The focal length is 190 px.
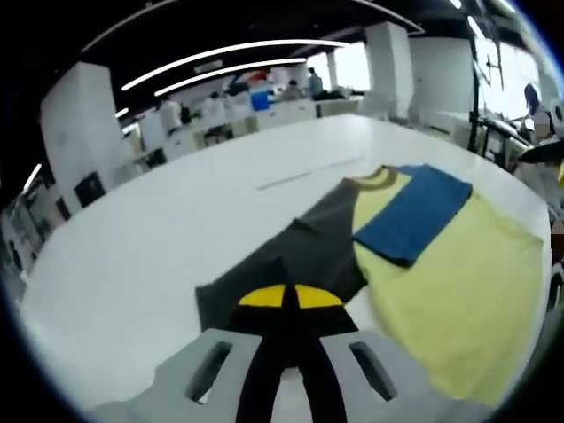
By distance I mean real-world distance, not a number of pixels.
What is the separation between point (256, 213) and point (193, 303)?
0.188 metres

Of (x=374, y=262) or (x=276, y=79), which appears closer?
(x=374, y=262)

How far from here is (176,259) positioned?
10.73 inches

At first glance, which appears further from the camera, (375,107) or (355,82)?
(355,82)

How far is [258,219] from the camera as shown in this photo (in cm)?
31.8

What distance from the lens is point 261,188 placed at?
0.404m

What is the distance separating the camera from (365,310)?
15.8cm

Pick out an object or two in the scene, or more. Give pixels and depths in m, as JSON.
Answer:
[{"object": "grey sleeve", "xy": [303, 255], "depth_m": 0.236}, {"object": "blue sleeve", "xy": [410, 215], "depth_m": 0.243}, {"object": "strip", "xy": [308, 171], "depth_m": 0.427}]

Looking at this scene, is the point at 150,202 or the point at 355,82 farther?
the point at 355,82

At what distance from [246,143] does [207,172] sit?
0.275 m

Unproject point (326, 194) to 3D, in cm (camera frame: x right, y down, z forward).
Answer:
(8.1, -3.1, 33.5)

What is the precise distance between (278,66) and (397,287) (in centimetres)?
681.4

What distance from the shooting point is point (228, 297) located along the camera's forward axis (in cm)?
19.9

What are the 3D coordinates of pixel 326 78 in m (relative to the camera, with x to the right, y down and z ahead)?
(1.391, -4.222, 4.775)

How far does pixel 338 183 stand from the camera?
0.365 m

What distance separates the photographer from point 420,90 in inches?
106.18

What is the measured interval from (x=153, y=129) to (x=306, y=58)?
5.885 m

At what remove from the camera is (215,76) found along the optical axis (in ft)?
15.328
